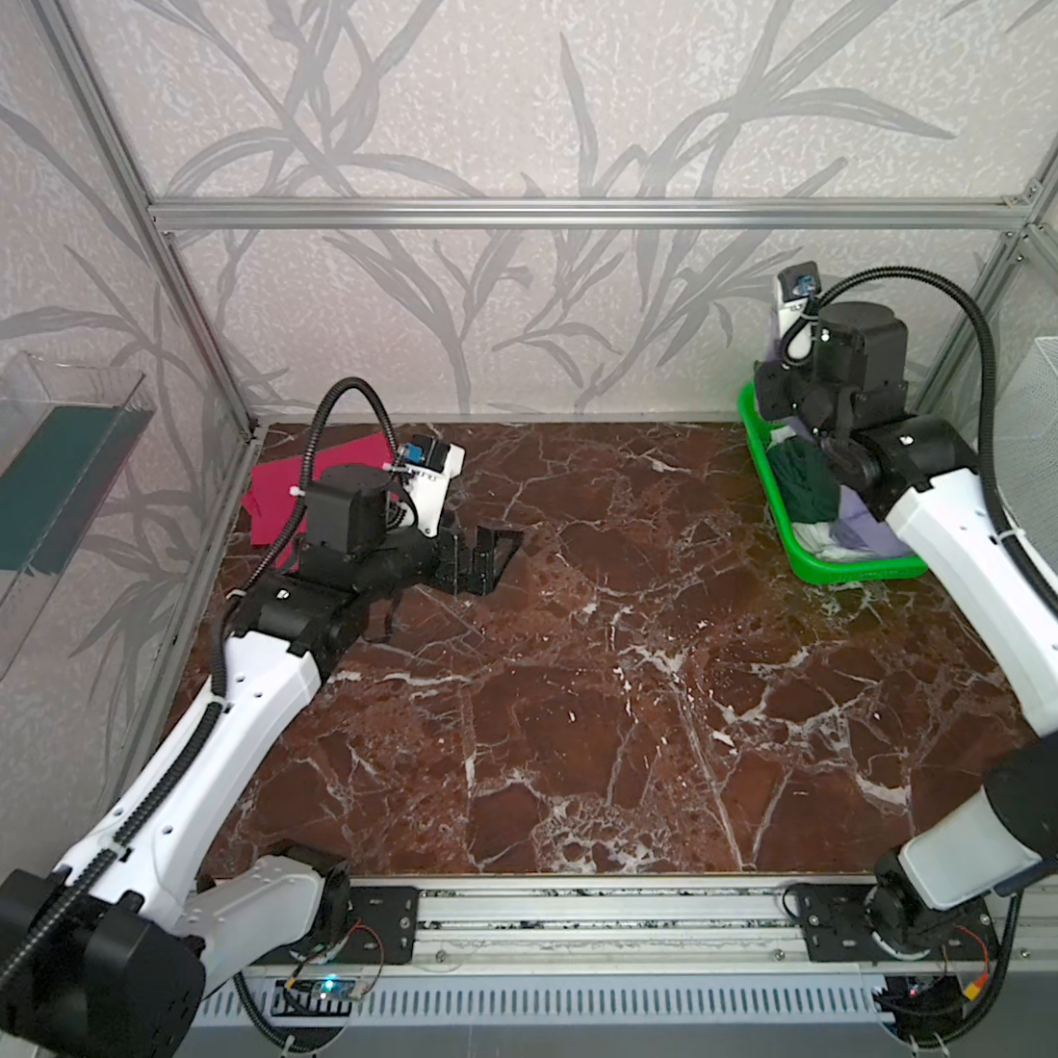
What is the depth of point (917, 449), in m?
0.54
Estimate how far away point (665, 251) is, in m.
1.04
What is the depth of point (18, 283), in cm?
76.2
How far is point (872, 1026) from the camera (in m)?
0.70
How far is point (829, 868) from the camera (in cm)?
79.9
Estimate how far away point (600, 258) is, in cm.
105.8
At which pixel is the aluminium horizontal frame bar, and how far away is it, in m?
(951, 212), 0.970 m
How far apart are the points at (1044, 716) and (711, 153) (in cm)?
76.3
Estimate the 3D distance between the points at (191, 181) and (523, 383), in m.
0.57
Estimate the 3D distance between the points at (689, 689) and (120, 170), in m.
0.99
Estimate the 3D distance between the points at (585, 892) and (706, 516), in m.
0.56
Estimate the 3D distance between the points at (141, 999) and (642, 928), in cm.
53.5
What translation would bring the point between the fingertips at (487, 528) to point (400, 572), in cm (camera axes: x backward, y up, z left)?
12.7, -3.2, 6.7
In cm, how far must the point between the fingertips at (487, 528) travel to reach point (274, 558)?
24.2
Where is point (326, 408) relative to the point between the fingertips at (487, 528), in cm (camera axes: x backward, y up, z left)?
19.2, 11.0, 11.3
